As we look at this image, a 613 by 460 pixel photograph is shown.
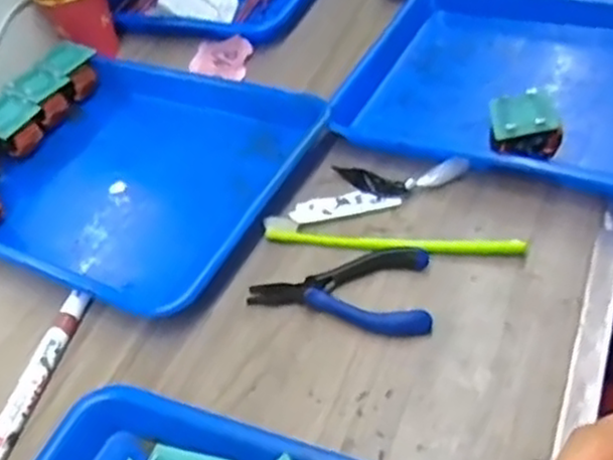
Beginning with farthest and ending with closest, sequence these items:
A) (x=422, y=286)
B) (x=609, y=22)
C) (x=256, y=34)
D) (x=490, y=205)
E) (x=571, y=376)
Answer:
(x=256, y=34) > (x=609, y=22) > (x=490, y=205) > (x=422, y=286) > (x=571, y=376)

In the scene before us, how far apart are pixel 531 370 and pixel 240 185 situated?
28.8cm

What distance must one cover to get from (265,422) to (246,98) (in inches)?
13.01

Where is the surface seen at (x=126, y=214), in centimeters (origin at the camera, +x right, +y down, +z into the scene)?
(-15.2, -1.3, 62.8)

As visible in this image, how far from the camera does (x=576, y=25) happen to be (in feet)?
2.335

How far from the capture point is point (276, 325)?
51.5 centimetres

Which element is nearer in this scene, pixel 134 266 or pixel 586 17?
pixel 134 266

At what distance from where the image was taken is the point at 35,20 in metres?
0.782

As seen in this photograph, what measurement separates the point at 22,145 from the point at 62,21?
0.167 metres

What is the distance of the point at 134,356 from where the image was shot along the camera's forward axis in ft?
1.711

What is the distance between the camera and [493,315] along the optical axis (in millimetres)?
492

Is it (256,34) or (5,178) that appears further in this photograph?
(256,34)

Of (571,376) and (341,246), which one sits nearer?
(571,376)

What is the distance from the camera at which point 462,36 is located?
2.455 feet

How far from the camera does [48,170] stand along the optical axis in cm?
70.1

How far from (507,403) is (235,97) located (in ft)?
1.277

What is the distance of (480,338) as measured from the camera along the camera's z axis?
47.8 centimetres

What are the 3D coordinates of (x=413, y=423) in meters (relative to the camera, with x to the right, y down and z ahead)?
(0.062, 0.112, 0.434)

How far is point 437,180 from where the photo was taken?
22.74 inches

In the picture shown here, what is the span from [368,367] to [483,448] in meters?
0.086

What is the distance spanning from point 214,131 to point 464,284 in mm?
287

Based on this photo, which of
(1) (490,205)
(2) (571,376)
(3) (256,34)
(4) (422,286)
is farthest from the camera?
(3) (256,34)

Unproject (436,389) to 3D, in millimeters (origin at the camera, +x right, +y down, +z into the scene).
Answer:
(79, 97, 455)
